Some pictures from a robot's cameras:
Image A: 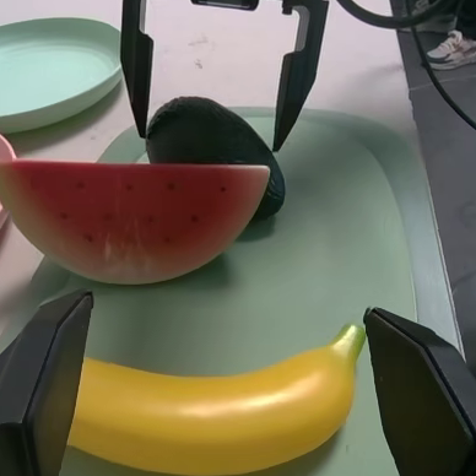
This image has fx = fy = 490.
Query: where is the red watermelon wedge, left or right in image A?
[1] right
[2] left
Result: [2]
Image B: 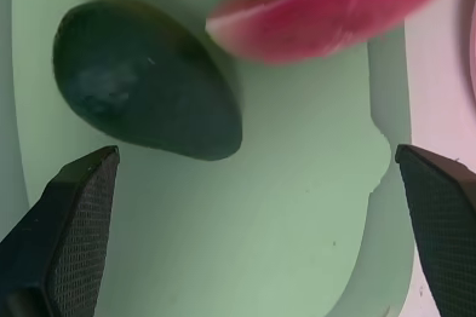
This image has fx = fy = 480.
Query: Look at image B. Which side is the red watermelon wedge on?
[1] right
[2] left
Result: [1]
